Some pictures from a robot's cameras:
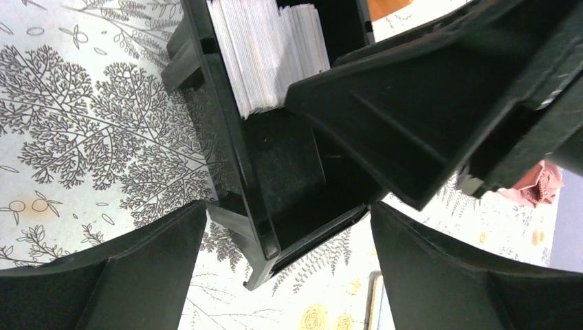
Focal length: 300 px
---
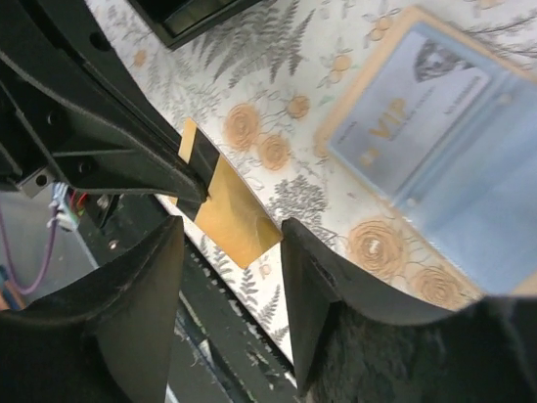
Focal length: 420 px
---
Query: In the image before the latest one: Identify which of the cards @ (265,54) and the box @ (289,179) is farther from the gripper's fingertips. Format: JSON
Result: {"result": "box"}
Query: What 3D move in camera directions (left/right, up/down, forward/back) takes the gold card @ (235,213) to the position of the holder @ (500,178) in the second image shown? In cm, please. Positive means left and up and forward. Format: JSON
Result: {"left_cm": -14.1, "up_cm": 1.4, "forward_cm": 4.2}
